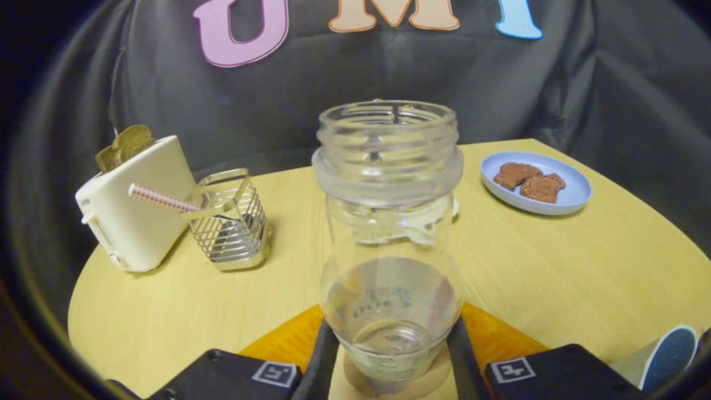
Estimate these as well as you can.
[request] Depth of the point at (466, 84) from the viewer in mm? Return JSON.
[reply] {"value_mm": 560}
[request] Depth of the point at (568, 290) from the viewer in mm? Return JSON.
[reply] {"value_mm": 182}
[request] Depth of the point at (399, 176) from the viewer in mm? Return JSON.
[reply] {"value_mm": 66}
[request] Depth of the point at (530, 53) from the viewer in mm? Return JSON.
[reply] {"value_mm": 510}
